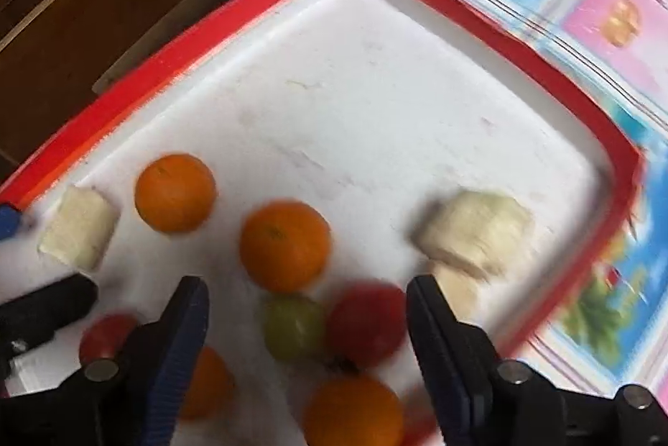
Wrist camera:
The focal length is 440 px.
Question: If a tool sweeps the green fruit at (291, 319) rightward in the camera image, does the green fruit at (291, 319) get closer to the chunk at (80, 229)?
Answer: No.

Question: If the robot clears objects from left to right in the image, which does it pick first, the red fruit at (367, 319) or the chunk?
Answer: The chunk.

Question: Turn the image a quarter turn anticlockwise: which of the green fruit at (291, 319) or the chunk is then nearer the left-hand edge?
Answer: The chunk.

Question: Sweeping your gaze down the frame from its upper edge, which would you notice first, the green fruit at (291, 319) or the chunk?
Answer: The chunk.

